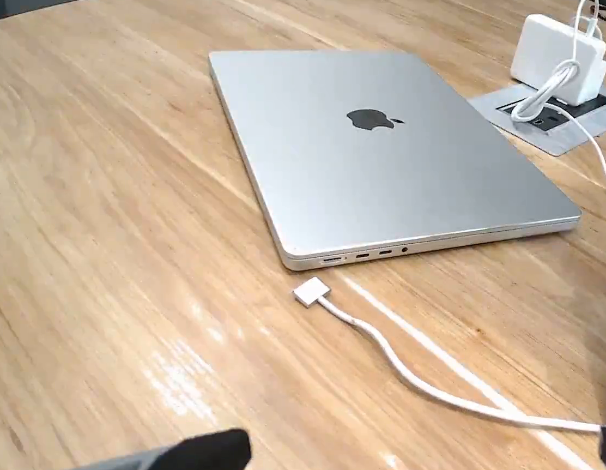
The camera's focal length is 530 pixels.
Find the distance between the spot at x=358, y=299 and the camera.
Its depth is about 11.9 inches.
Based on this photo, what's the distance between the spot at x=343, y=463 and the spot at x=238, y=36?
Close to 20.7 inches.
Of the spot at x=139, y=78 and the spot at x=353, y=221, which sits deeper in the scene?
The spot at x=139, y=78, it's more distant.
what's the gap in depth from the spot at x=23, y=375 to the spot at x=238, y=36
About 14.6 inches further away.
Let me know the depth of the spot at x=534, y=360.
Maybe 10.6 inches.
